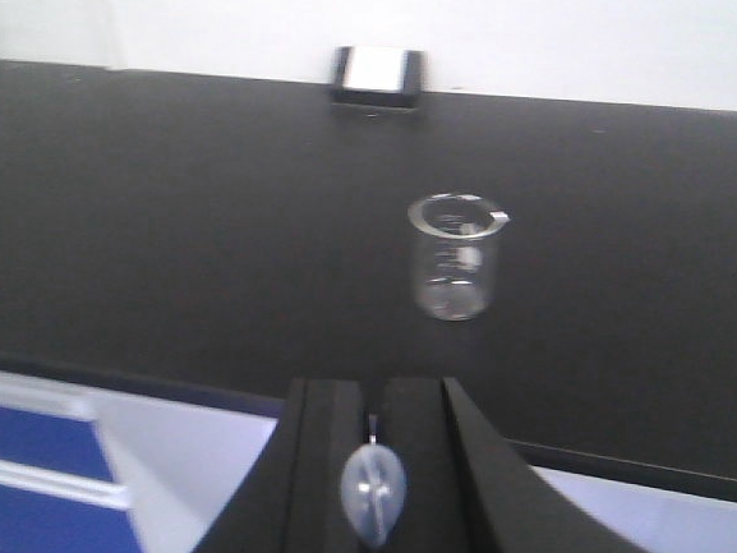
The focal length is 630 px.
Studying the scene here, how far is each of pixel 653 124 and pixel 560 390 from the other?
2.066 ft

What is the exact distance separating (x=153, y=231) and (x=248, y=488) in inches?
26.05

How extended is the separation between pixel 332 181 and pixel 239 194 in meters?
0.118

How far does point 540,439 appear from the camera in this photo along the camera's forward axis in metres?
0.439

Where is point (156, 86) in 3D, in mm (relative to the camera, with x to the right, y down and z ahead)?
(-365, -329, 1092)

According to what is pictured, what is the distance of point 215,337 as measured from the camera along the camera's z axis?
560 mm

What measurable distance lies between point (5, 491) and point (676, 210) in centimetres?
82.0

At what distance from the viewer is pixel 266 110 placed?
1004 mm

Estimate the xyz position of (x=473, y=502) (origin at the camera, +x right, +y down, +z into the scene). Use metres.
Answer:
(0.015, 0.031, 0.089)

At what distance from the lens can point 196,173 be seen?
0.829 metres

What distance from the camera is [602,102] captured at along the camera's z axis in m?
1.021

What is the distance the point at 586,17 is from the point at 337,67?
392 millimetres

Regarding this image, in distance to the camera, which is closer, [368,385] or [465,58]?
[368,385]

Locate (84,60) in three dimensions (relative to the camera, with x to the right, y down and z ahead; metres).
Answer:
(-0.524, -0.401, 1.175)

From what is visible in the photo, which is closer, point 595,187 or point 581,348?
point 581,348

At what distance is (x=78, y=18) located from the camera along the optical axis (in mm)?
1126

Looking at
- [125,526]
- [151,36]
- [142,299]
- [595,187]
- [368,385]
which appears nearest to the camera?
[368,385]

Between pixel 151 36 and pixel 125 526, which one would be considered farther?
pixel 151 36

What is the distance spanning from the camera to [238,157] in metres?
0.863

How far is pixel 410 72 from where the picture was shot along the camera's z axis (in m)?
1.014

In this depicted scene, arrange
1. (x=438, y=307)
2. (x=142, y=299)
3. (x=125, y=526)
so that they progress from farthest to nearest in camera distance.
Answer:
1. (x=125, y=526)
2. (x=142, y=299)
3. (x=438, y=307)

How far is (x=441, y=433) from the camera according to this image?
0.098 metres

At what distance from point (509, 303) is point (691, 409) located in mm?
181
